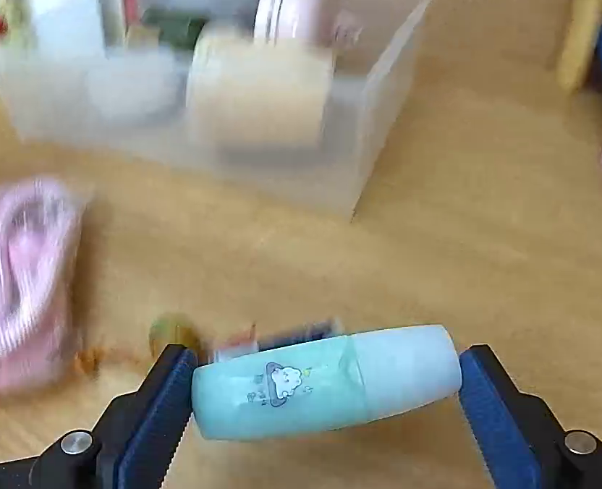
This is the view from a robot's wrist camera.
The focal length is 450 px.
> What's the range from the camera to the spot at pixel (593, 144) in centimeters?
About 24.9 cm
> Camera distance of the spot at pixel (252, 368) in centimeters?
About 11.1 cm
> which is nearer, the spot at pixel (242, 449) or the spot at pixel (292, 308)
The spot at pixel (242, 449)
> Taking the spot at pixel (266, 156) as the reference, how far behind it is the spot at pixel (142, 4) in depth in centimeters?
About 13.6 cm
